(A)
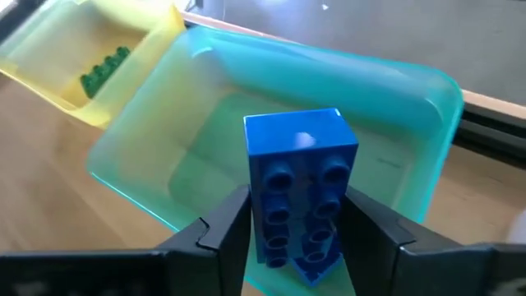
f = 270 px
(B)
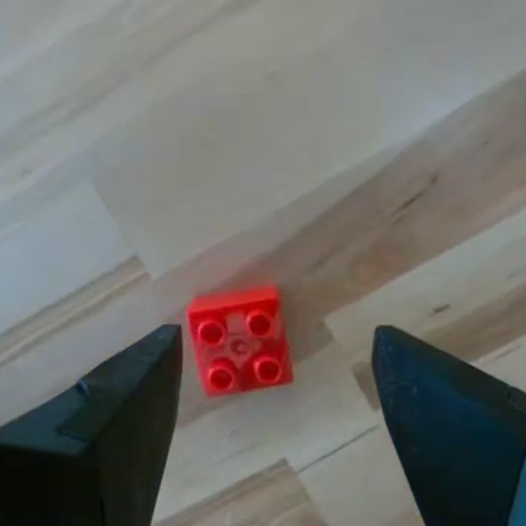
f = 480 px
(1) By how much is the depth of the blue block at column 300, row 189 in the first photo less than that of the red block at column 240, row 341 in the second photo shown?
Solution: 0.077 metres
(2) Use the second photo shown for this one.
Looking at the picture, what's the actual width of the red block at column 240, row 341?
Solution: around 0.032 metres
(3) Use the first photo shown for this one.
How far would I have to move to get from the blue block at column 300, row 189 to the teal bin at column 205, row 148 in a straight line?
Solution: around 0.164 metres
